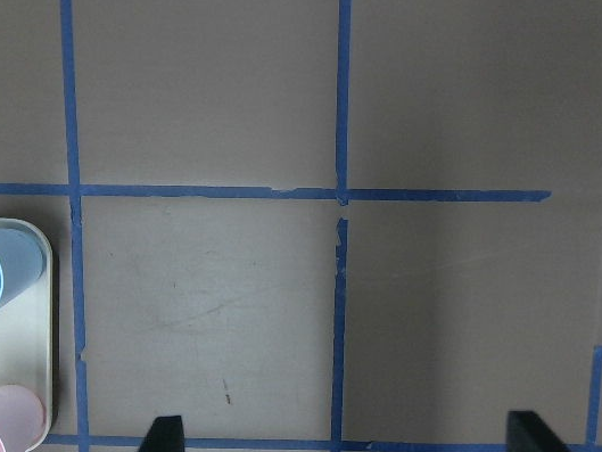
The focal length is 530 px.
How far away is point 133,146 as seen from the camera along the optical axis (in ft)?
1.54

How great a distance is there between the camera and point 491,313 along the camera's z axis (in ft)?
1.58

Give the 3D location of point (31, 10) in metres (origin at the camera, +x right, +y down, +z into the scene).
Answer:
(-0.232, -0.185, 0.457)

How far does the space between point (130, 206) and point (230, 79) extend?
14.4cm

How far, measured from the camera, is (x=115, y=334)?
1.604 feet

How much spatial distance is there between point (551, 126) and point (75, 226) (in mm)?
432

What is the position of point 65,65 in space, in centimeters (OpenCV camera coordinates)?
(-20.5, -14.0, 46.2)

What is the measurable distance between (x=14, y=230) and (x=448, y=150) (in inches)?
15.19

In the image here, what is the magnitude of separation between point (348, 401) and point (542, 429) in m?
0.38

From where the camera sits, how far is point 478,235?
47.4 cm

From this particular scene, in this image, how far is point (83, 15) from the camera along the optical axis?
0.46 meters

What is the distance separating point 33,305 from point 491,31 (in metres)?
0.47

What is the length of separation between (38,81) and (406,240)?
35.4 cm

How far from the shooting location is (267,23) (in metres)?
0.46

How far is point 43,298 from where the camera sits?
48.2 centimetres

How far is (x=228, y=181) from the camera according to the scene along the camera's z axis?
1.546ft

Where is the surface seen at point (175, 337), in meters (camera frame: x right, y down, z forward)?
(-0.116, 0.104, 0.488)

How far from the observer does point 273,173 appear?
470 mm
